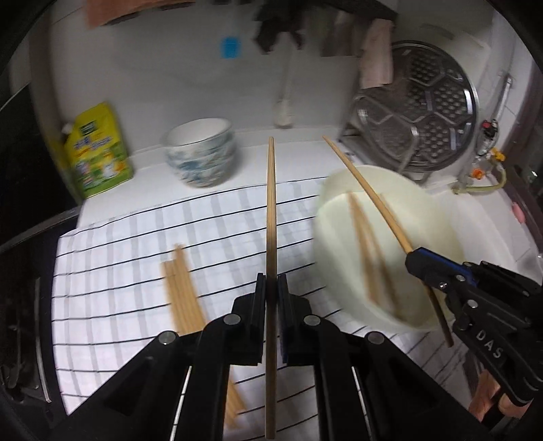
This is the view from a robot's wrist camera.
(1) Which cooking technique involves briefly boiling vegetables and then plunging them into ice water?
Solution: Blanching
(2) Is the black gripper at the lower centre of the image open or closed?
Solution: The gripper is closed, with its fingers brought together.
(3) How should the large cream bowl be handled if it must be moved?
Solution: It should be gripped securely by its rim and kept steady so that its contents do not spill out.
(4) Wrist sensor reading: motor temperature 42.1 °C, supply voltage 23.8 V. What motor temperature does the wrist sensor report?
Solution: 42.1 °C
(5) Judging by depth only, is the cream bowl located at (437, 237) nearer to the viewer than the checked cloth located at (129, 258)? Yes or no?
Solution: No
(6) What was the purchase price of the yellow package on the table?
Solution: The purchase price of the yellow package cannot be determined from the photo.
